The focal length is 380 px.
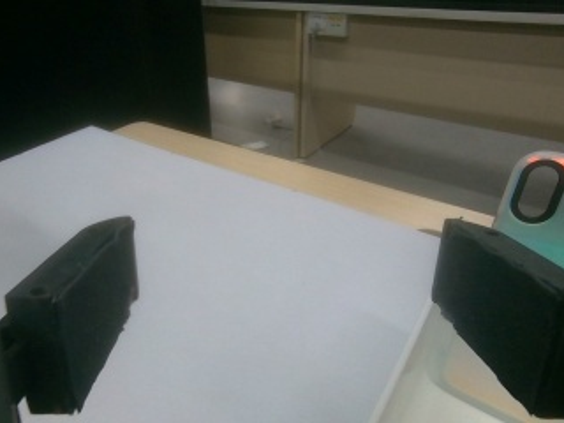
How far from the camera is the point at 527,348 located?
0.247 feet

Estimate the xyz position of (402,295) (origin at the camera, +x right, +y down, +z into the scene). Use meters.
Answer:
(0.095, 0.067, 0.313)

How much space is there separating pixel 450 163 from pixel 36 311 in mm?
2040

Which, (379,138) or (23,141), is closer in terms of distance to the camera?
(23,141)

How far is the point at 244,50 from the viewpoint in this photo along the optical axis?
1.784 metres

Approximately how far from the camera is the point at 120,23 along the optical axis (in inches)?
52.84

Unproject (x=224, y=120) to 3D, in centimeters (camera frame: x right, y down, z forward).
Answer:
(-36.3, -57.1, 238.8)

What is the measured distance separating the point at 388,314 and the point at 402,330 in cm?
1.6

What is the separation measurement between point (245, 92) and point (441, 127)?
136.7cm

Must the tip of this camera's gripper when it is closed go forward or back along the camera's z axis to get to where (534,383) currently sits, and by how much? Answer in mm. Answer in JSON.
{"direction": "back", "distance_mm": 39}

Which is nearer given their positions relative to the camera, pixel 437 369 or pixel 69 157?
pixel 437 369

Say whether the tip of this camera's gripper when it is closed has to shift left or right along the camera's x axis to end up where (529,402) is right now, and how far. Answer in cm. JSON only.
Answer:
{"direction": "right", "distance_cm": 4.6}

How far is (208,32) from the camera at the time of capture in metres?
1.825

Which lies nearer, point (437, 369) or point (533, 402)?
point (533, 402)

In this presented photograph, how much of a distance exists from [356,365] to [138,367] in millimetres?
147

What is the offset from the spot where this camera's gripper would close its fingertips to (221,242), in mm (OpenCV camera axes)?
(-59, 23, 257)

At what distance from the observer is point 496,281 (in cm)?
8.3

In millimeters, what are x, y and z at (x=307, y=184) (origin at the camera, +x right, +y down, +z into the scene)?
(32, -35, 499)

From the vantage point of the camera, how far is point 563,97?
1300 mm

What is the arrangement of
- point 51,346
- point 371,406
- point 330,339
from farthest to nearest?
point 330,339 → point 371,406 → point 51,346

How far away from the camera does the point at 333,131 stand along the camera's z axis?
2095 mm

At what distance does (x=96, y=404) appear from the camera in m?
0.230

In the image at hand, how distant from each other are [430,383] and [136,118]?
153.9cm

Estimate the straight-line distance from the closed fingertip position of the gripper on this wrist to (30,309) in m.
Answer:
0.068

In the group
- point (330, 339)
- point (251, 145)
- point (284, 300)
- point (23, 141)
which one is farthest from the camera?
point (251, 145)

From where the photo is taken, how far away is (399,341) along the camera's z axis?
0.906ft

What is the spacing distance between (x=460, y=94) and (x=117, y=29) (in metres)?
1.274
